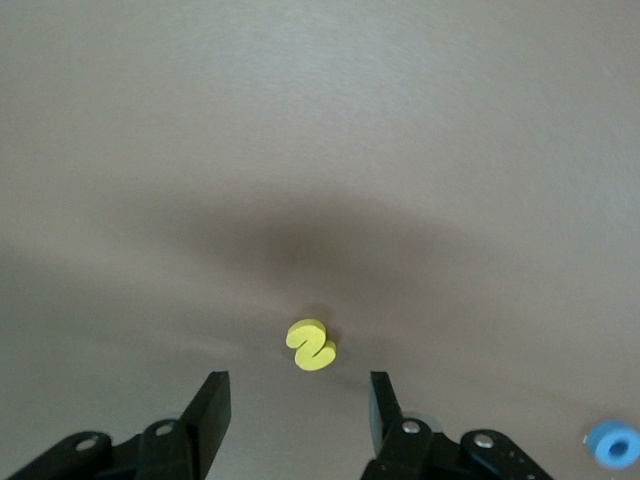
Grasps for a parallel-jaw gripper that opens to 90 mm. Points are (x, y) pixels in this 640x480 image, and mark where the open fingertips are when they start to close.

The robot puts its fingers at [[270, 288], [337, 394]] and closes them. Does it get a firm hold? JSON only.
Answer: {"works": true}

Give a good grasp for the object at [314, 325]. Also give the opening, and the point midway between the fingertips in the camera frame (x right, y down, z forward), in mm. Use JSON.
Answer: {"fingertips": [[274, 358], [348, 322]], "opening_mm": 42, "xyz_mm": [-6, 48, 194]}

